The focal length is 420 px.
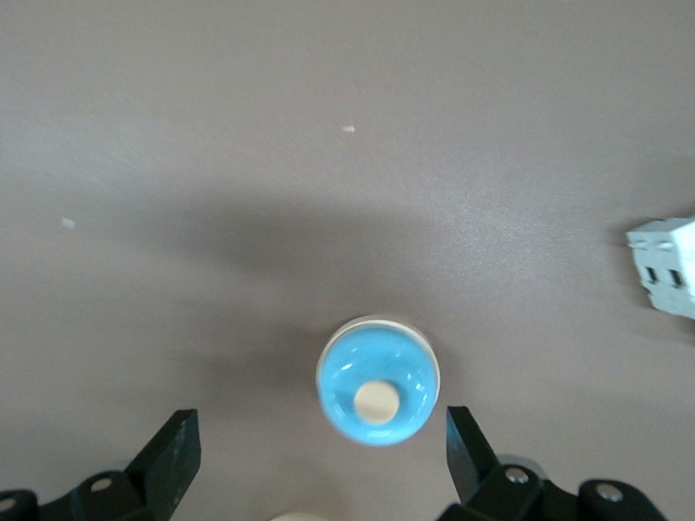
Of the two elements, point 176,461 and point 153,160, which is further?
point 153,160

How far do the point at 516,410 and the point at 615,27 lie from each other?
19.5cm

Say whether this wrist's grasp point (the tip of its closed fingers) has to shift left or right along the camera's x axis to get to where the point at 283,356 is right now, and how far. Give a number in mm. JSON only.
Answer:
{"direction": "left", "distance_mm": 25}

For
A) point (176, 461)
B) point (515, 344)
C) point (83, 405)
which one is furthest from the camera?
point (83, 405)

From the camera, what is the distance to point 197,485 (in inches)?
9.36

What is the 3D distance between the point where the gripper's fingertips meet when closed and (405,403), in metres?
0.04

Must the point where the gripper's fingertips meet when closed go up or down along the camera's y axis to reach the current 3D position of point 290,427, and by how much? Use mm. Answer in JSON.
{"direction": "down", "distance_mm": 31}

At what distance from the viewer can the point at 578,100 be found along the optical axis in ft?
0.67

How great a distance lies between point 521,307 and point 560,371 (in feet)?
0.13

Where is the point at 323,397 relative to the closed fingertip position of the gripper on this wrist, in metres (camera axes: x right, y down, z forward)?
(-0.002, 0.004, 0.034)

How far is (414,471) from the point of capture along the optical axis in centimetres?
22.6

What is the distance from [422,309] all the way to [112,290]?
0.17m

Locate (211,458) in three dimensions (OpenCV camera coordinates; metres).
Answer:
(-0.078, 0.111, 0.236)

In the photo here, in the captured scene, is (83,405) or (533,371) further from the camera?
(83,405)

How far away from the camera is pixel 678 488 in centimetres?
21.4

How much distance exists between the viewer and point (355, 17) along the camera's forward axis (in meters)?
0.21

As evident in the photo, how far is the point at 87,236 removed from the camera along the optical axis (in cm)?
23.2

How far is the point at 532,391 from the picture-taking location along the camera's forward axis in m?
0.22

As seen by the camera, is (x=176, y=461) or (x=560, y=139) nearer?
(x=176, y=461)

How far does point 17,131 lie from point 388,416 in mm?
250

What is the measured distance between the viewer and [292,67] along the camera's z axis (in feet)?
0.70

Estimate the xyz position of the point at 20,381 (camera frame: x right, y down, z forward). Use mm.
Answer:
(-192, 69, 242)

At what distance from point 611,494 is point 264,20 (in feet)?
0.78

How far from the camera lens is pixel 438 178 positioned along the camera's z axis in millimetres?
213

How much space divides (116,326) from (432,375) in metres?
0.17

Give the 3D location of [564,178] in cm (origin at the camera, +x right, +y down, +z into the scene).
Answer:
(10.6, -4.2, 20.7)

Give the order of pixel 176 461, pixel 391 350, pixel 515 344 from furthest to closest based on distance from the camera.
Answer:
1. pixel 515 344
2. pixel 391 350
3. pixel 176 461
